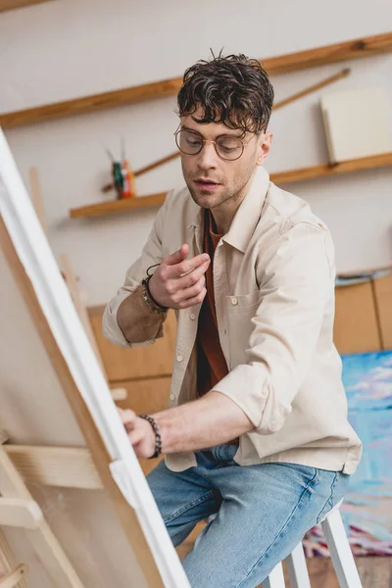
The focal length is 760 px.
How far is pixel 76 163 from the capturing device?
3773 millimetres

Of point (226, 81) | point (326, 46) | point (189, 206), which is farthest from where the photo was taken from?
point (326, 46)

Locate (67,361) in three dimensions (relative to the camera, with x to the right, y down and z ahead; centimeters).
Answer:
(-14, 7, 83)

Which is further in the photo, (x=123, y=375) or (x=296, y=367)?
(x=123, y=375)

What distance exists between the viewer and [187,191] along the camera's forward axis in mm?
1830

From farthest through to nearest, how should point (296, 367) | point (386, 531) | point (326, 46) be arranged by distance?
point (326, 46) → point (386, 531) → point (296, 367)

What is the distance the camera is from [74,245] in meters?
3.87

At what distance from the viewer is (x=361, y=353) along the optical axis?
3.31 meters

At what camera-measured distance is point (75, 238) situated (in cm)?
386

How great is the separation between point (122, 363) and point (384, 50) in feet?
6.05

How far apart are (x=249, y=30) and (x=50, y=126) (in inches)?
42.9

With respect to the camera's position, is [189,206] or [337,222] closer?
[189,206]

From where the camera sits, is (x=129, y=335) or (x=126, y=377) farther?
(x=126, y=377)

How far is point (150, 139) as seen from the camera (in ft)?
12.0

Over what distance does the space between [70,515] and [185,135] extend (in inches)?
31.8

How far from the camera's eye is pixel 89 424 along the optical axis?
2.92 ft

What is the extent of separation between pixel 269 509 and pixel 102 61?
2819 mm

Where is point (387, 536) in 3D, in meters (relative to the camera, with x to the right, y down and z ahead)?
(0.56, 0.71, 2.21)

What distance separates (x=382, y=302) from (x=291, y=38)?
126cm

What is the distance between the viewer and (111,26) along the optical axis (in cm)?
361

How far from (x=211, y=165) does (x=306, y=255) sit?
275 mm

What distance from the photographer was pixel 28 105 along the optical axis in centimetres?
381

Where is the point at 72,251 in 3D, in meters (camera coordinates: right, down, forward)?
(-0.64, -0.22, 3.88)
